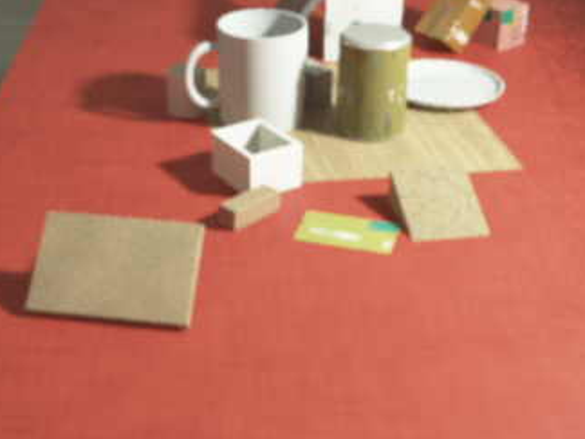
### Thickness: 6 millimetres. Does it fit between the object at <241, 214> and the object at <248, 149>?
Yep

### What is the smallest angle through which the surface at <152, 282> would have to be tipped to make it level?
Around 36 deg

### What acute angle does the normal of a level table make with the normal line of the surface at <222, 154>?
Around 90 deg

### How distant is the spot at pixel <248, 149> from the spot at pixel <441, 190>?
Around 202 millimetres

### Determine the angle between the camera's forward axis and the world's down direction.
Around 61 deg

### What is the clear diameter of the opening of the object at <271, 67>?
Around 90 millimetres

